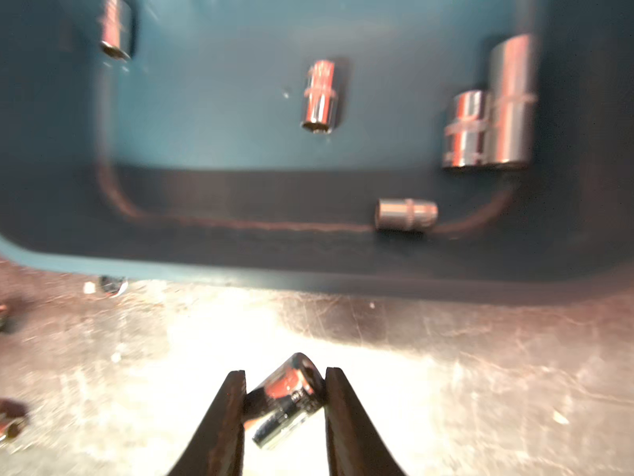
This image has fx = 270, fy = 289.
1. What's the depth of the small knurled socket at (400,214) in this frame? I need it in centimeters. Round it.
about 12 centimeters
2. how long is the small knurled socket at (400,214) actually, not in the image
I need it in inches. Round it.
about 1 inch
